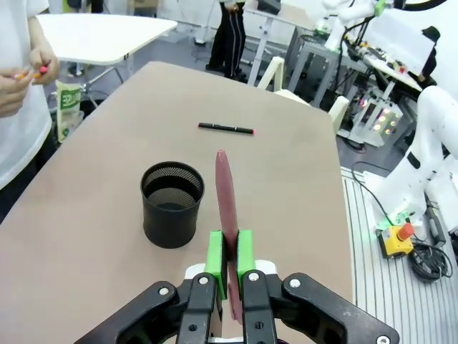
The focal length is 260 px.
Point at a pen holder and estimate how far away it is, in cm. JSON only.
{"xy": [172, 185], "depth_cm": 37.2}
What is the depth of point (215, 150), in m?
0.535
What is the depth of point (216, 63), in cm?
266.2
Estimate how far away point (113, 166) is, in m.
0.448
